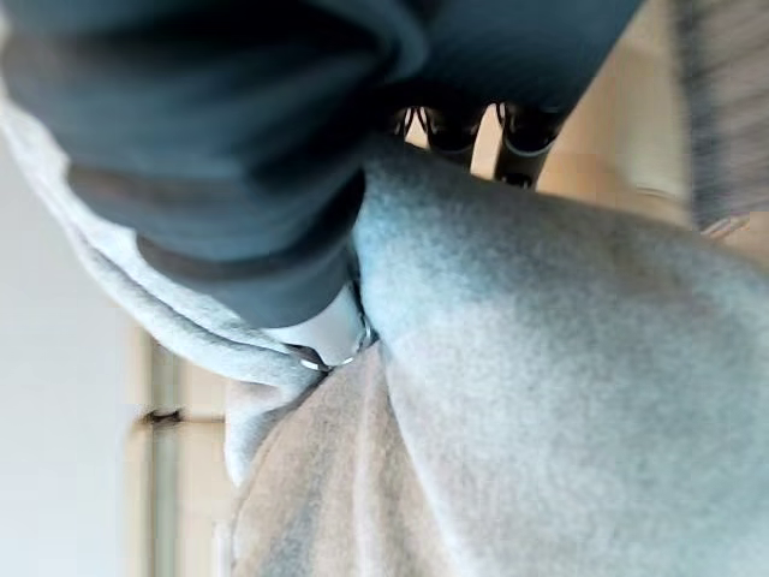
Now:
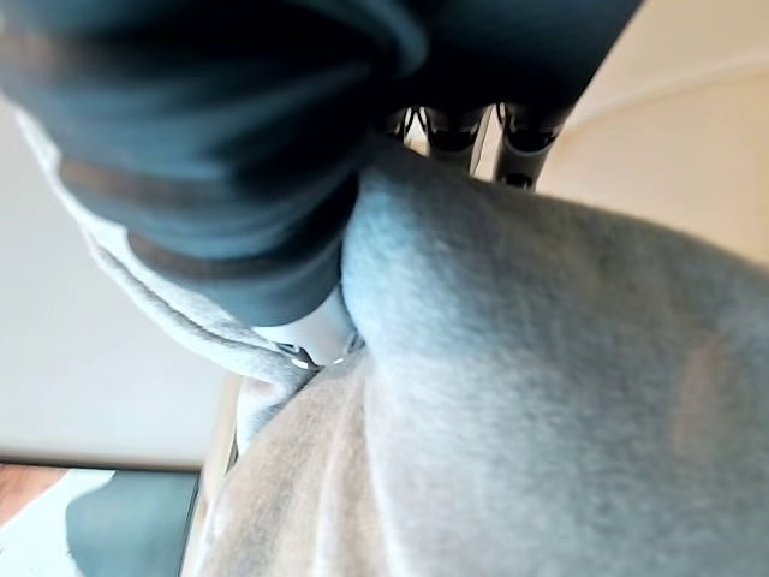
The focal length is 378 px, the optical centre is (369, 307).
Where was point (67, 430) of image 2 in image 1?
out of view
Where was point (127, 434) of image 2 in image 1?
out of view
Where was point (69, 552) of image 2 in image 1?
out of view
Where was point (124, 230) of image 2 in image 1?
on the gripper
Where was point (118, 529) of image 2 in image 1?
out of view
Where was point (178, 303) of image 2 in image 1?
on the gripper
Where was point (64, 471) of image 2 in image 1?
out of view
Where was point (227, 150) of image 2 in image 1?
on the gripper
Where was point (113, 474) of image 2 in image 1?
out of view
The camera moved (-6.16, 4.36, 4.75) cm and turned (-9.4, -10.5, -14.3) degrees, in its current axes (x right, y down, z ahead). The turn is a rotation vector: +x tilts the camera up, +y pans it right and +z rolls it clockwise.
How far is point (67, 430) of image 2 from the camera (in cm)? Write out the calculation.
Same point in image 1: out of view, so can't triangulate
Depth: about 96.8 cm
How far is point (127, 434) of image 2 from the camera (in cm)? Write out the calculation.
Same point in image 1: out of view, so can't triangulate
Depth: about 101.9 cm
